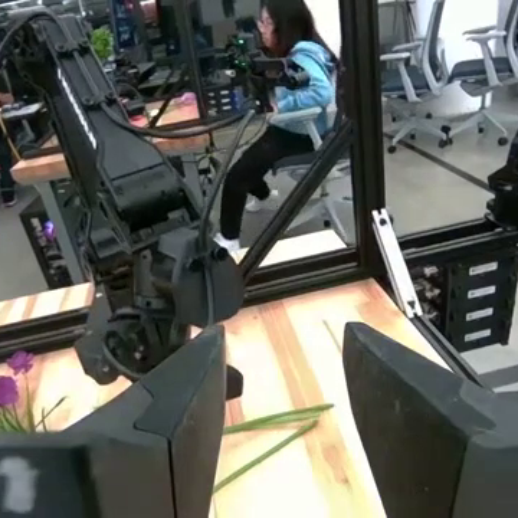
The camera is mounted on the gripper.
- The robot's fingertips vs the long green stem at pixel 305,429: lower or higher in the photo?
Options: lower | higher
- higher
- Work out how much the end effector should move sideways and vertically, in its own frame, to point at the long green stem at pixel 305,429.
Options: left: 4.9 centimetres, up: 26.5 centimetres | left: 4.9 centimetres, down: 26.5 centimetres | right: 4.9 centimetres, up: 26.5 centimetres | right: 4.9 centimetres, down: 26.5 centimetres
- right: 4.9 centimetres, down: 26.5 centimetres
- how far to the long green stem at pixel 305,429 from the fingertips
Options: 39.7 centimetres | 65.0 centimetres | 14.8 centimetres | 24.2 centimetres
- 39.7 centimetres
